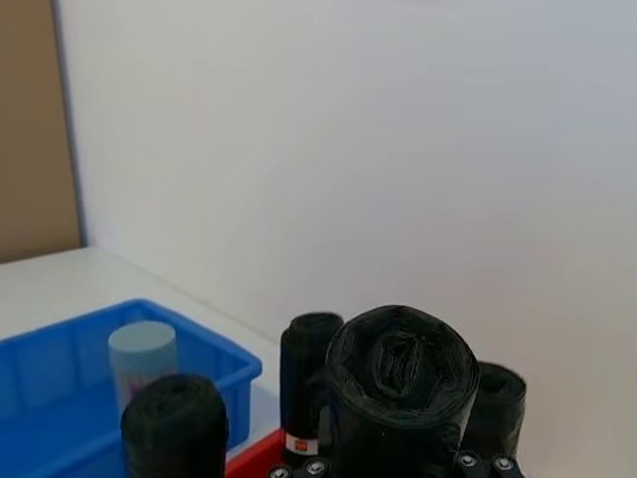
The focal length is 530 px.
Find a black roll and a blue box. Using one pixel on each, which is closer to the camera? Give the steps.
Black roll: at (173, 421), depth ≈ 20.3 cm
Blue box: at (37, 477), depth ≈ 29.1 cm
Depths: 20.3 < 29.1
Closer to the camera: black roll
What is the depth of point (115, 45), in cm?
64.1
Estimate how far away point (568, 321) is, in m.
0.368
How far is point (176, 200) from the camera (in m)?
0.642
